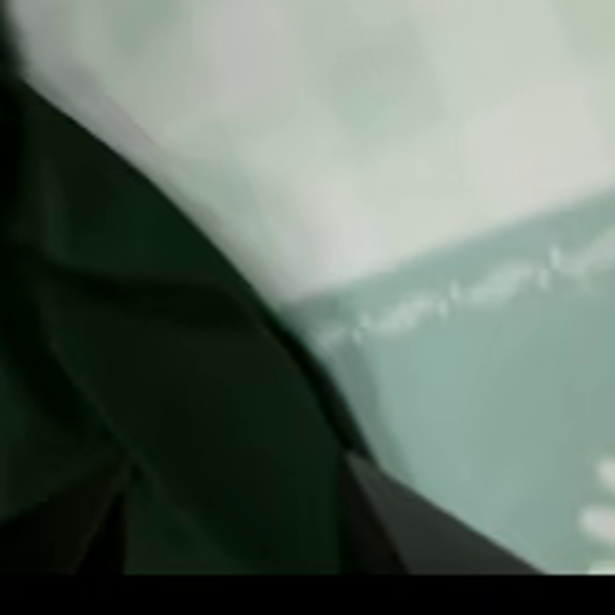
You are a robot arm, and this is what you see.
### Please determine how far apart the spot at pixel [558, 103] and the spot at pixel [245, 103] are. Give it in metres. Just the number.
0.119

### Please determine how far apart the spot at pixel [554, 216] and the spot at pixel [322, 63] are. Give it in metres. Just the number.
0.103

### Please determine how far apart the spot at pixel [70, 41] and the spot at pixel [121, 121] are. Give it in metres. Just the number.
0.044

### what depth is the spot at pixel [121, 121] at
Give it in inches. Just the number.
14.2

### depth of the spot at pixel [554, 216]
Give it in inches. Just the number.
11.4

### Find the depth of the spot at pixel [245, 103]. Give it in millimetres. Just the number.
335

